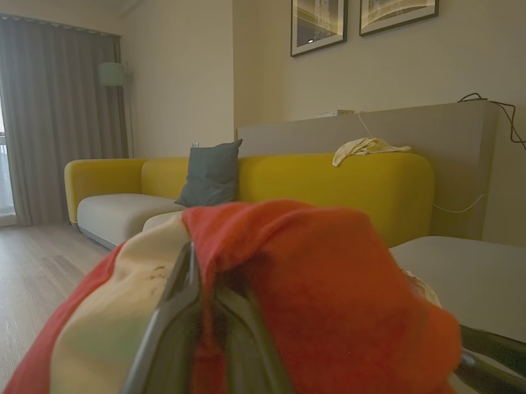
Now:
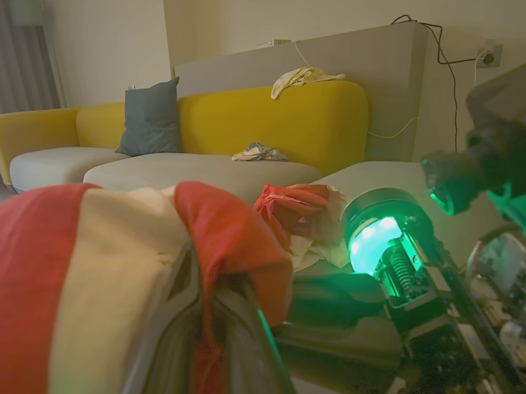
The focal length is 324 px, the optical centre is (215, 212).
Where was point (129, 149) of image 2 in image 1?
[188, 201]
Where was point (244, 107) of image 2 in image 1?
[304, 171]
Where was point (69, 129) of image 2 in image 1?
[135, 177]
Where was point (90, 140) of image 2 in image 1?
[152, 189]
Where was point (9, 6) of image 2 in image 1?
[98, 68]
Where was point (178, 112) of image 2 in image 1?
[238, 171]
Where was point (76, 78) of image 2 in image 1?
[145, 132]
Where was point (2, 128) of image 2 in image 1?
[77, 173]
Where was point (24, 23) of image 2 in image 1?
[108, 83]
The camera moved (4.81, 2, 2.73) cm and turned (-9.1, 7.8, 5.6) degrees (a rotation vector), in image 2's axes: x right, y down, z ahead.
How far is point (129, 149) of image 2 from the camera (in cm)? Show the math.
Match in image 1: (188, 201)
Lens distortion: small
With the camera's turn undone = (188, 201) rotated by (9.1, -7.8, -5.6) degrees = (138, 153)
Parallax in x = 138 − 129 = 9 px, too small to triangulate
Depth ≈ 189.9 cm
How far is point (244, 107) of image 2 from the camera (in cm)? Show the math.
Match in image 1: (304, 171)
Lens distortion: small
With the camera's turn undone = (304, 171) rotated by (9.1, -7.8, -5.6) degrees = (253, 113)
Parallax in x = 253 − 244 = 9 px, too small to triangulate
Depth ≈ 152.1 cm
